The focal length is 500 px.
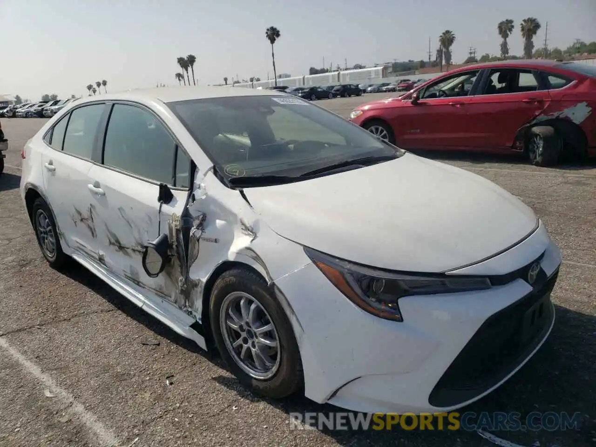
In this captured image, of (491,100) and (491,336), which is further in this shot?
(491,100)

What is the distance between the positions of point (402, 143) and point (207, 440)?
24.8ft

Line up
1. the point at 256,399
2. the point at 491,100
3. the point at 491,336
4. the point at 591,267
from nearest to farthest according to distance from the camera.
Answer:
the point at 491,336
the point at 256,399
the point at 591,267
the point at 491,100

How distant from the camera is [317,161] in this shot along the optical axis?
10.2ft

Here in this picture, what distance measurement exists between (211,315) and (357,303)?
98 cm

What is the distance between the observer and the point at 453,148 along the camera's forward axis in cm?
861

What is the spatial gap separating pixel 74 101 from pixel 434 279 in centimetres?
373

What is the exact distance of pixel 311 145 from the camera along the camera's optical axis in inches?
135

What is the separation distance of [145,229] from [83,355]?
3.07 feet

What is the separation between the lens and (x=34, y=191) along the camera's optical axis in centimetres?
457

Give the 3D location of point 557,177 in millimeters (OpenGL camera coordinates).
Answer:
(3594, 642, -6895)

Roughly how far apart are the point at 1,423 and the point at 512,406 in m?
2.63

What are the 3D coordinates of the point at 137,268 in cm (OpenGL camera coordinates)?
(-107, -30, -331)

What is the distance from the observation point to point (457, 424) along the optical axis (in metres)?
2.40

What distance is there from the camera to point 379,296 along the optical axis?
209cm

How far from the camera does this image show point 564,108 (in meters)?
7.27

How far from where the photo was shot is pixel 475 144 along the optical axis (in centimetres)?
825

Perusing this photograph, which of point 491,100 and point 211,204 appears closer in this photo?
point 211,204

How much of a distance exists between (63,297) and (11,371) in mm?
1061

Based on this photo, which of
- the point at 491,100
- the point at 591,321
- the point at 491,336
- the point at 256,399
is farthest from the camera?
the point at 491,100

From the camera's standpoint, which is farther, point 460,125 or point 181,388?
point 460,125

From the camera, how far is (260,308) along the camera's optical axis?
2.47 metres

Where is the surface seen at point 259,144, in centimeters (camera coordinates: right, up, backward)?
(-25, 51, -324)
